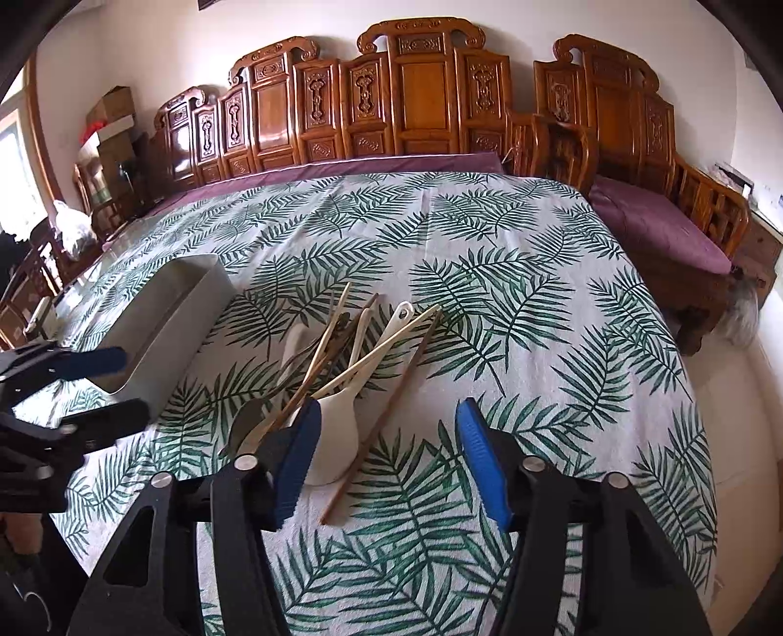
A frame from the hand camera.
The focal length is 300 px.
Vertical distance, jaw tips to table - 0.078 meters
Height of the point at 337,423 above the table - 0.022 meters
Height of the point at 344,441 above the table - 0.015 meters
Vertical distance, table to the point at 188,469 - 0.000 meters
